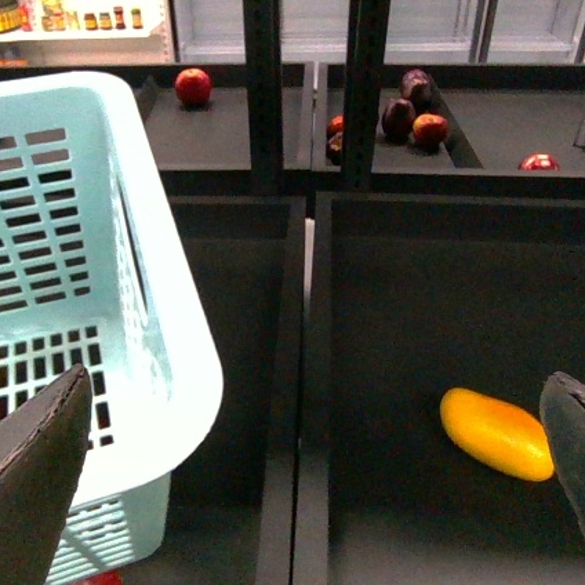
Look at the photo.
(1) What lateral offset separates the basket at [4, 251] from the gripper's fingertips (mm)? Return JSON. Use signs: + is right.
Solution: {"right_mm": -202}
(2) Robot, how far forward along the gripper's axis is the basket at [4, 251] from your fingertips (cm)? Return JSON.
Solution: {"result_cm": 27.2}
